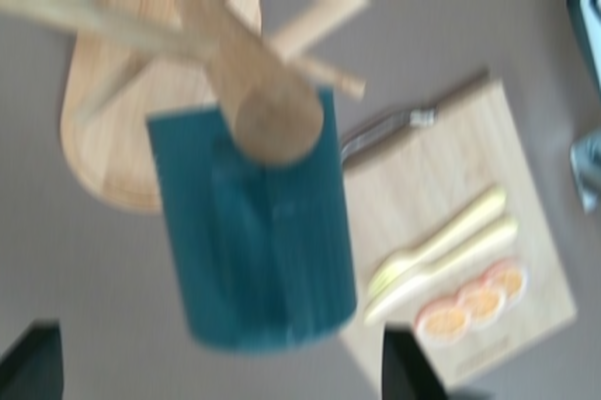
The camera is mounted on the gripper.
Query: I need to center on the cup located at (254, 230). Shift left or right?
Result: right
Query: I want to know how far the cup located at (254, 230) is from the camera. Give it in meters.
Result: 0.167 meters
